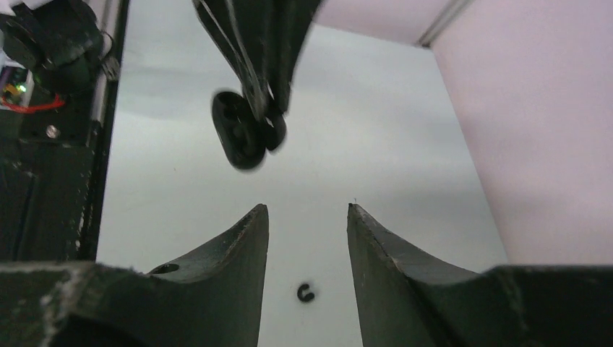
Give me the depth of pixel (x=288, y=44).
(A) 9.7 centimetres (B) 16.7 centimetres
B
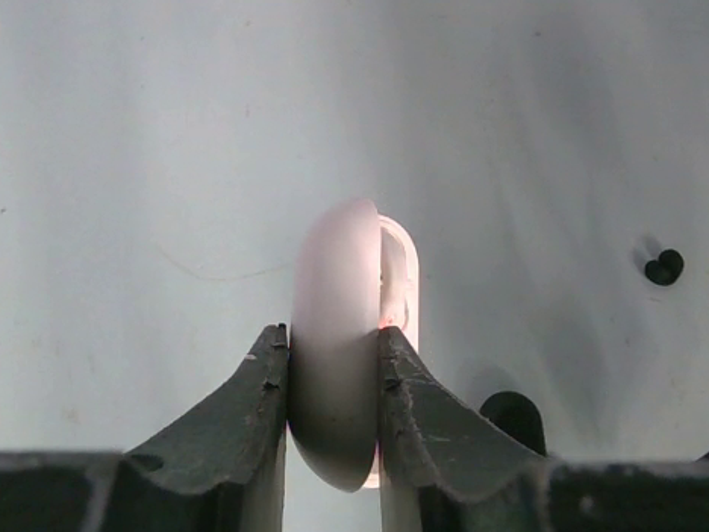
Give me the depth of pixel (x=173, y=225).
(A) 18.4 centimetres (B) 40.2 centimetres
B
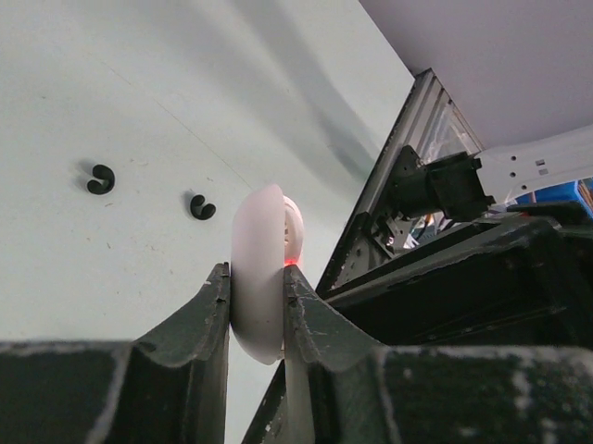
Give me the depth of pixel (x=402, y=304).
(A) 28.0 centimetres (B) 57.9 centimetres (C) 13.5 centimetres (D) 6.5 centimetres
C
